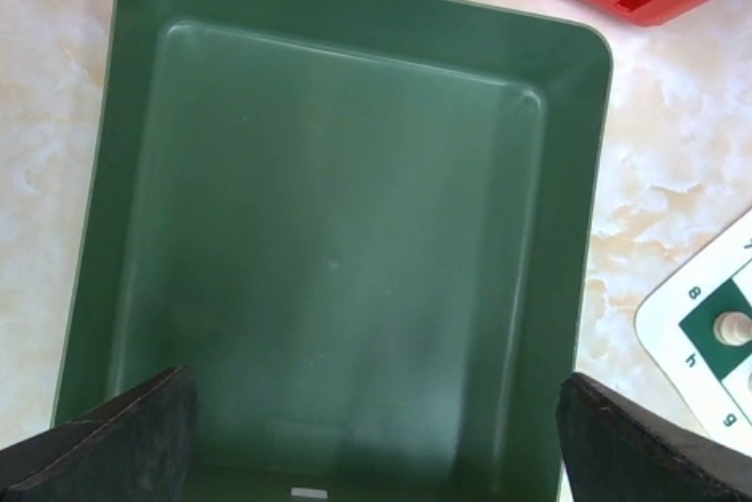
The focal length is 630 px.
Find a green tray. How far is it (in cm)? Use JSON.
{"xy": [340, 199], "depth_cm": 28.2}
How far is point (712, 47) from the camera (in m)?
0.305
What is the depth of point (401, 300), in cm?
28.6
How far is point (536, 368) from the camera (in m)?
0.267
